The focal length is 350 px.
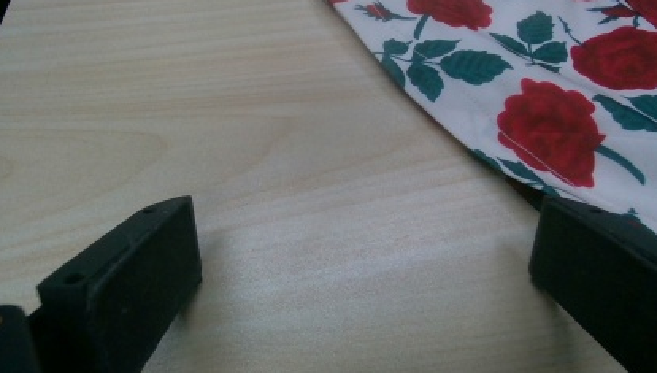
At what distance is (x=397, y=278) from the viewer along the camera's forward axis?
9.6 cm

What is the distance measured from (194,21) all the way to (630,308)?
0.548ft

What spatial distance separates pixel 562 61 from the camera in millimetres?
133

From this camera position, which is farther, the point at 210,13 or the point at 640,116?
the point at 210,13

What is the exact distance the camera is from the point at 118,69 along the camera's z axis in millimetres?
133

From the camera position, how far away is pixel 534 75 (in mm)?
121

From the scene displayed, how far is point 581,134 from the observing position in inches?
4.40

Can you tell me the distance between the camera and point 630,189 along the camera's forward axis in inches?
4.18

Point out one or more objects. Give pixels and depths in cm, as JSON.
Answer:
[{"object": "sleeve hem", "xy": [500, 99], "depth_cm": 12.0}]

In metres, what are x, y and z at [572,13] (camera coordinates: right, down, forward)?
(0.105, -0.075, 0.147)

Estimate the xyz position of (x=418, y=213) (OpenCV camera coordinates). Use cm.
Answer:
(2.7, 0.8, 10.5)

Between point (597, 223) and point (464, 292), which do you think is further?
point (464, 292)

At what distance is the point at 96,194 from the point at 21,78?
66 mm

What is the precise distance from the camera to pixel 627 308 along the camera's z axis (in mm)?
62

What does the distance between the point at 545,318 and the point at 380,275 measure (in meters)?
0.045

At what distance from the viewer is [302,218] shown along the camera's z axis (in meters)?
0.104

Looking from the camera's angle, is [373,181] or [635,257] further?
[373,181]

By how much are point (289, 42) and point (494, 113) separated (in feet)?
0.272
